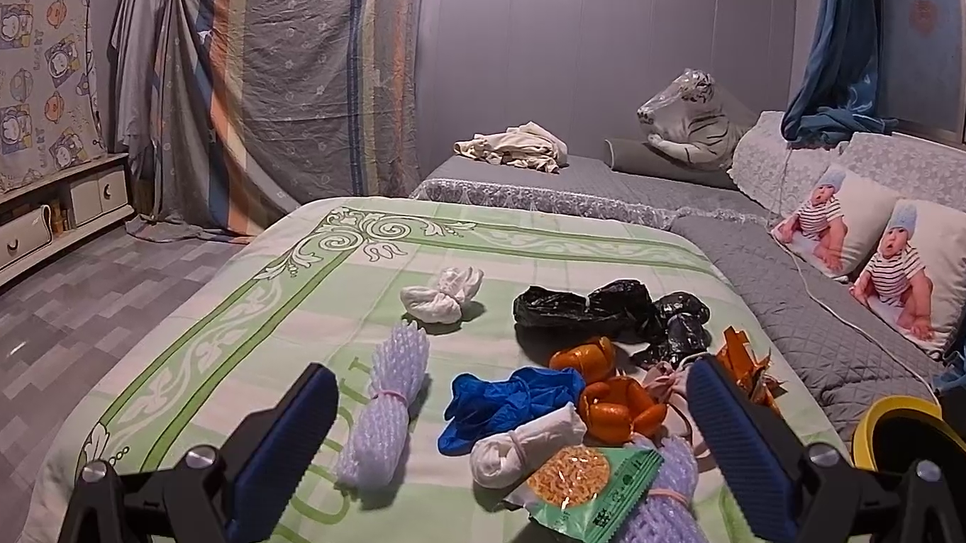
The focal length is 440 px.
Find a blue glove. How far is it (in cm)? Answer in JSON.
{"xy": [503, 395], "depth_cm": 31.8}
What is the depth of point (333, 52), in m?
1.813
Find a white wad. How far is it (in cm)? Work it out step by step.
Pixel: (440, 299)
Edges: (409, 315), (483, 281)
Apparent span = √((483 - 409)² + (315 - 281)²) = 81 px
Actual span ≈ 9.0 cm
Distance = focal length × actual span / apparent span = 440 × 9.0 / 81 = 48.9 cm
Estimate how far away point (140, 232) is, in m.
1.930
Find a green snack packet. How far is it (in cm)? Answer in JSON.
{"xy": [582, 483], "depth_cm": 21.2}
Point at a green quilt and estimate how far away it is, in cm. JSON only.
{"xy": [227, 364], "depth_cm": 33.0}
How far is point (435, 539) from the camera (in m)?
0.212
